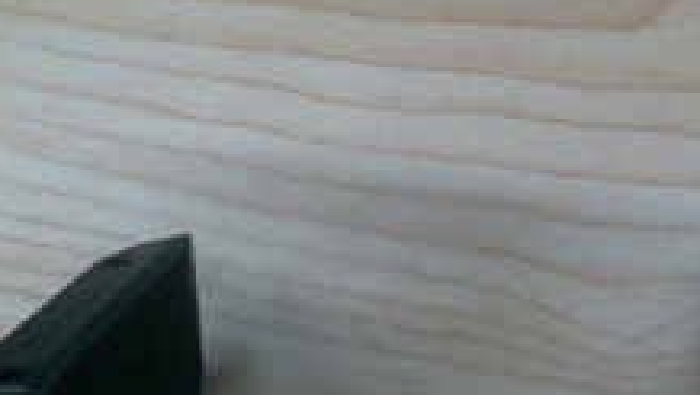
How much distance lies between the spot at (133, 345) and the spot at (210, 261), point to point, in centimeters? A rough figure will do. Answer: about 4 centimeters
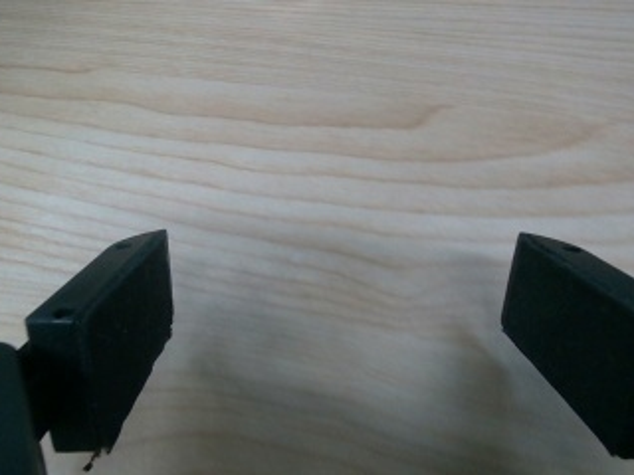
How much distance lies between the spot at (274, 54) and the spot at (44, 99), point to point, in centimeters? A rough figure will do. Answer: about 9 centimeters
